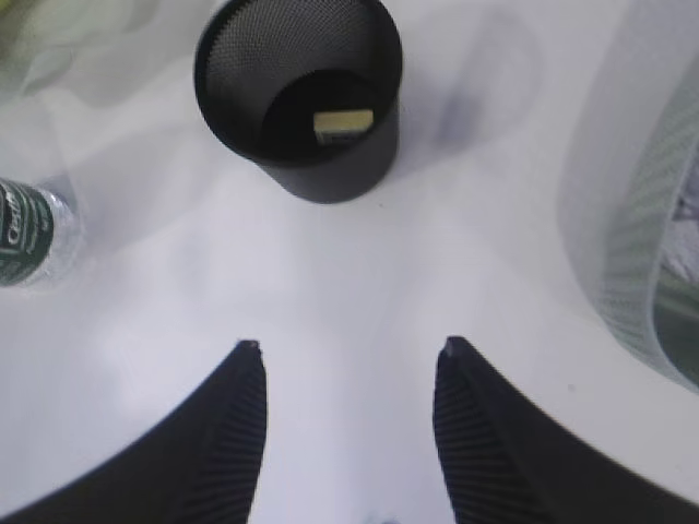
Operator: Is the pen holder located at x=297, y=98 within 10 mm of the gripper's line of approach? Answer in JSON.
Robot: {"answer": false}
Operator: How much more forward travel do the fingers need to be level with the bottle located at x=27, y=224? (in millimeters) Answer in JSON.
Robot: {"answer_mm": 155}
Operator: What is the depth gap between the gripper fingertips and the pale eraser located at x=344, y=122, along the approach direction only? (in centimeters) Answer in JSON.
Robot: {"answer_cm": 18}
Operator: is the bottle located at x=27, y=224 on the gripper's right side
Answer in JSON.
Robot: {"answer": false}
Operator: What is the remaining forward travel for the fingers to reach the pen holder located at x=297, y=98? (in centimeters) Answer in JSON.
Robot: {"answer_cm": 21}
